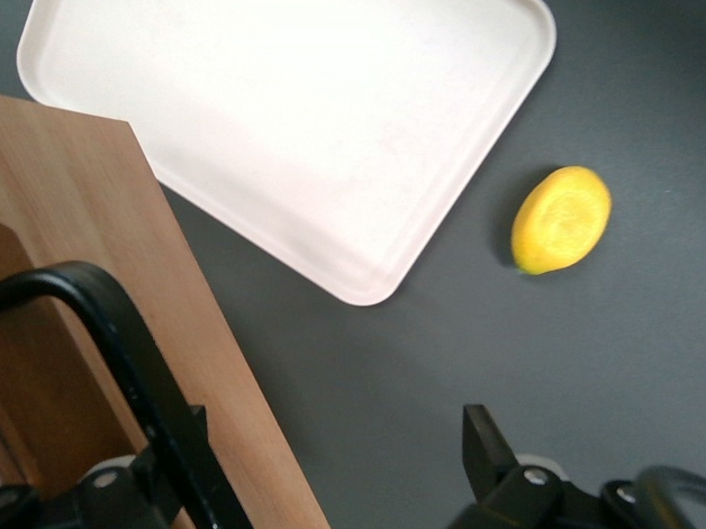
- black handle (x, y): (118, 333)
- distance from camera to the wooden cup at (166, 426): No wooden cup visible.
